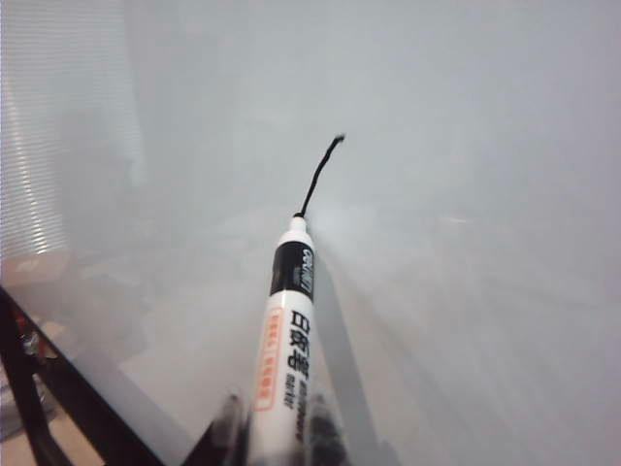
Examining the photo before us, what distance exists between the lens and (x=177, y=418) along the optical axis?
1.184 ft

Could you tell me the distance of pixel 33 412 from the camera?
1.07m

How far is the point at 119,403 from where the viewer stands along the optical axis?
0.45 metres

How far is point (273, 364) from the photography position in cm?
10.1

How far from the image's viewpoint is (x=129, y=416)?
1.461 ft

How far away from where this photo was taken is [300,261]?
139 mm

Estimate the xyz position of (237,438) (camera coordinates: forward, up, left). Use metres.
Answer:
(0.083, -0.039, 0.015)

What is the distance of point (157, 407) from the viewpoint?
0.39 m

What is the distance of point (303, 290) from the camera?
0.13m

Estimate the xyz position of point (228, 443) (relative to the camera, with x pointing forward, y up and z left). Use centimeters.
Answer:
(8.2, -3.9, 1.6)

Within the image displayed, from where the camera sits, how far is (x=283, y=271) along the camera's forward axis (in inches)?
5.27

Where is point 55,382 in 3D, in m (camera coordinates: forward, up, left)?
(0.551, -0.188, 0.324)
